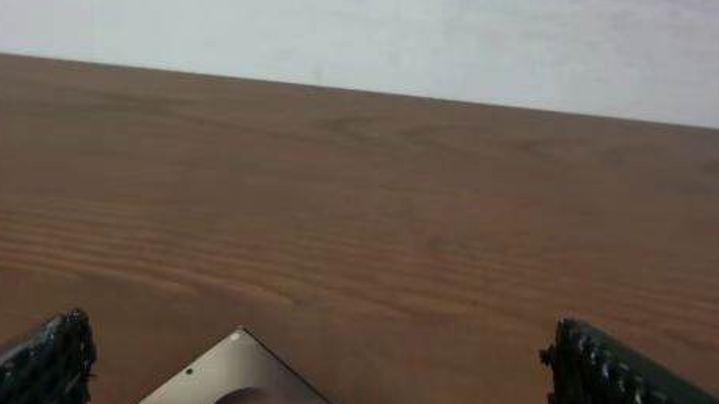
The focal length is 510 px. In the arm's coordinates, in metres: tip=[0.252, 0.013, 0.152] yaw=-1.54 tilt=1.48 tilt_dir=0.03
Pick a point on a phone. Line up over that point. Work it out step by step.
Phone: pixel (237, 403)
Spot straight below the gripper: below the picture
Error right in the picture ~ -0.033 m
Error up in the picture ~ 0.089 m
Picture right, in the arm's axes = (cos(yaw), sin(yaw)) = (cos(-1.54), sin(-1.54)) = (0.031, -1.000)
Picture up, in the arm's axes = (-sin(yaw), cos(yaw)) = (1.000, 0.031)
Move = error right * picture right + error up * picture up = -0.033 * (0.031, -1.000) + 0.089 * (1.000, 0.031) = (0.088, 0.036) m
Target = tip + move = (0.252, 0.013) + (0.088, 0.036) = (0.340, 0.049) m
Length of the move = sqrt(0.088**2 + 0.036**2) = 0.095 m
Lined up before moving (within 0.02 m)? 0.095 >= 0.02, so no
